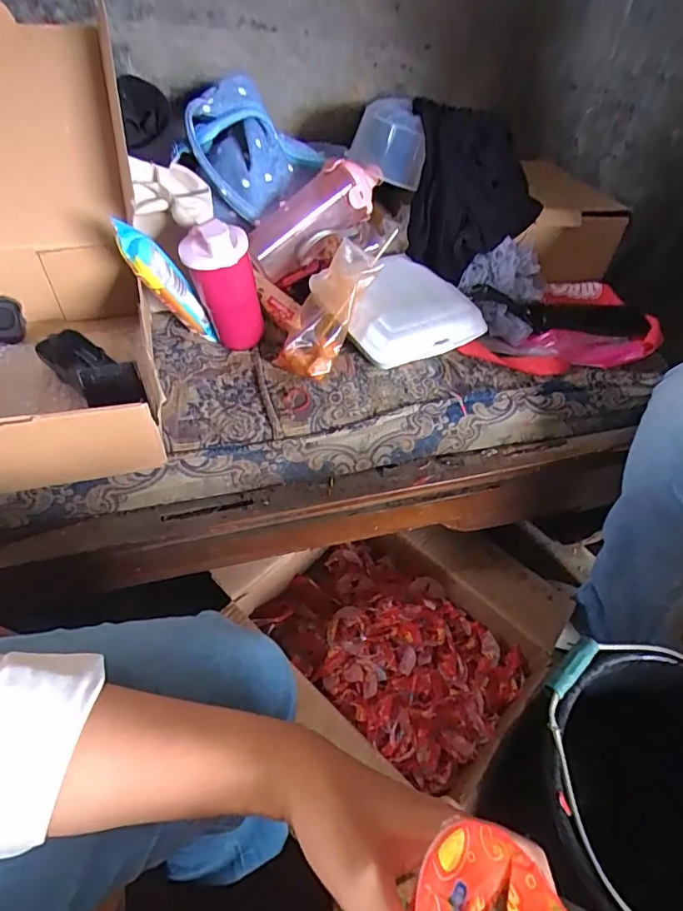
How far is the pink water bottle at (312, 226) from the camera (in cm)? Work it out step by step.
Endpoints: (256, 268), (373, 169)
True size ~ 21.2 cm
Apparent size = sqrt((373 - 256)**2 + (268 - 169)**2) = 153 px
Focal length ~ 520 px
Distance from the camera = focal length * true size / apparent size = 520 * 21.2 / 153 = 72.1 cm
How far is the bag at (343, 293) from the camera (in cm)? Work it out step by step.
Endpoints: (385, 227), (311, 378)
True size ~ 20.3 cm
Apparent size = sqrt((385 - 311)**2 + (378 - 227)**2) = 168 px
Distance from the camera = focal length * true size / apparent size = 520 * 20.3 / 168 = 62.8 cm
